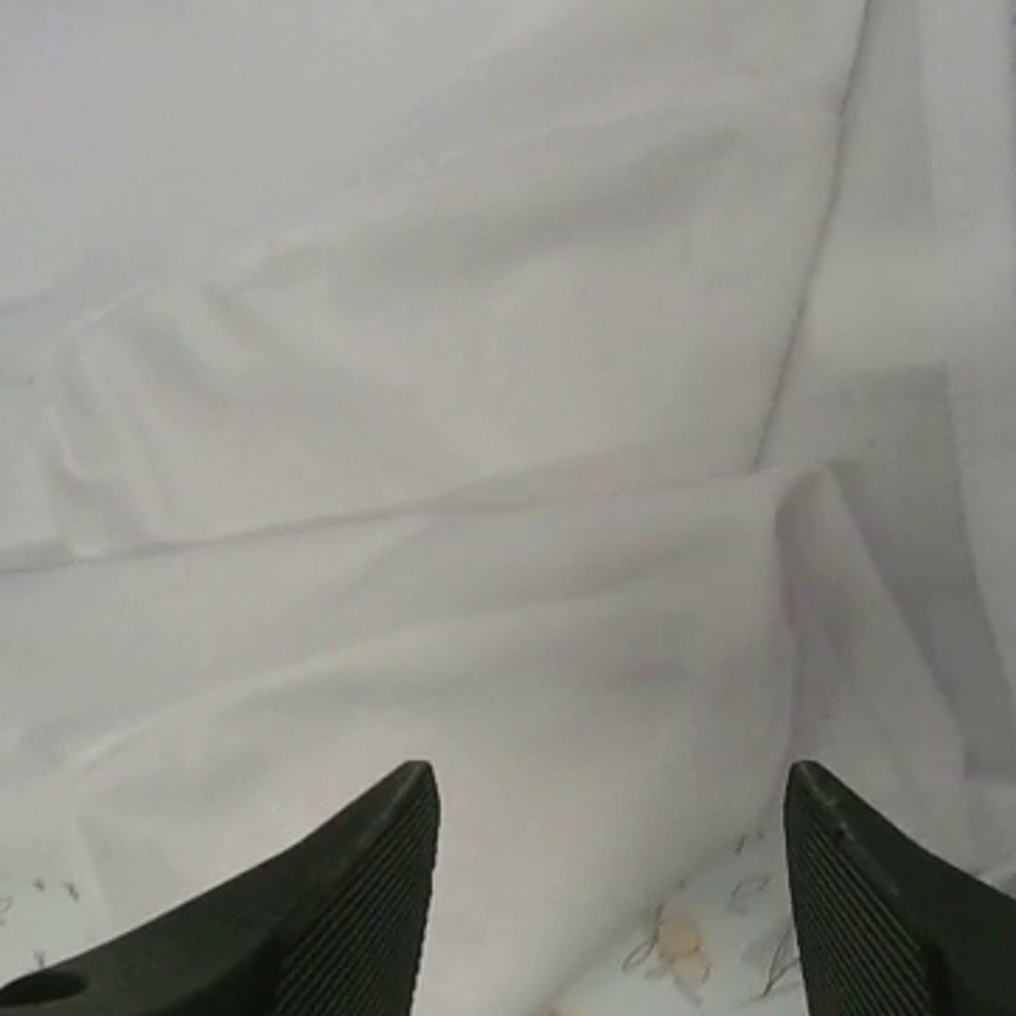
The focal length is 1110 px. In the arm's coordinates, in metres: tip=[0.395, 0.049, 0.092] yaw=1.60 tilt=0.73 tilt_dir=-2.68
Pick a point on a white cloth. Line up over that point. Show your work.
White cloth: pixel (290, 377)
Where the gripper would land: (751, 657)
Offset right in the image: about -0.106 m
Offset up in the image: about 0.055 m
Image right, in the arm's axes = (cos(yaw), sin(yaw)) = (cos(1.60), sin(1.60)) = (-0.029, 1.000)
Image up, in the arm's axes = (-sin(yaw), cos(yaw)) = (-1.000, -0.029)
Move = offset right * image right + offset up * image up = -0.106 * (-0.029, 1.000) + 0.055 * (-1.000, -0.029) = (-0.052, -0.108) m
New position = tip + move = (0.395, 0.049) + (-0.052, -0.108) = (0.343, -0.059) m
Length of the move = sqrt((-0.052)^2 + (-0.108)^2) = 0.120 m
Already lined up (within 0.02 m)? 0.120 >= 0.02, so no
